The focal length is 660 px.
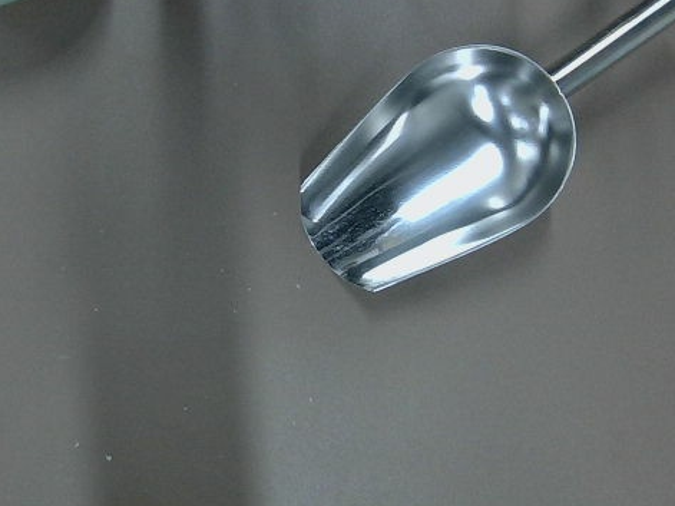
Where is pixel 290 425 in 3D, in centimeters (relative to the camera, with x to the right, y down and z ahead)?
(-2.6, 9.5, 37.0)

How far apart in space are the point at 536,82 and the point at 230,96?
0.163 meters

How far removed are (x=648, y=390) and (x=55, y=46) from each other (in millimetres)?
382

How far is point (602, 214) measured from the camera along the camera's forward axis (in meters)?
0.372

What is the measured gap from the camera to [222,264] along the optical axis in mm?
369

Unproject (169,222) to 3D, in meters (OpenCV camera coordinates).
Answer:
(-0.094, -0.017, 0.368)

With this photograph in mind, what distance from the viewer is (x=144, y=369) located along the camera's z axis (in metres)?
0.368

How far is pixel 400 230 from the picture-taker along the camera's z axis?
35.3 cm

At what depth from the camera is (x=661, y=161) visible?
37.2 cm

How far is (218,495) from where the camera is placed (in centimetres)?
37.0

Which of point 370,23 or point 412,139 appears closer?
point 412,139

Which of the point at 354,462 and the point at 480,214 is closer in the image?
the point at 480,214

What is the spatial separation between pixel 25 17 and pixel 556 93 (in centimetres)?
29.4

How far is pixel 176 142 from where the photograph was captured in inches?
14.48

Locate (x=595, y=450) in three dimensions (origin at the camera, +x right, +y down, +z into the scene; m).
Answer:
(0.139, 0.107, 0.373)

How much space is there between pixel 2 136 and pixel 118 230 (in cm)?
8.7

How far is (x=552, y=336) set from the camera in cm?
37.2

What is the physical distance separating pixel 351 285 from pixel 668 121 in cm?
19.6

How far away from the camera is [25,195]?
0.366 m

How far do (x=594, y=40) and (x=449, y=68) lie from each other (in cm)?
7.1
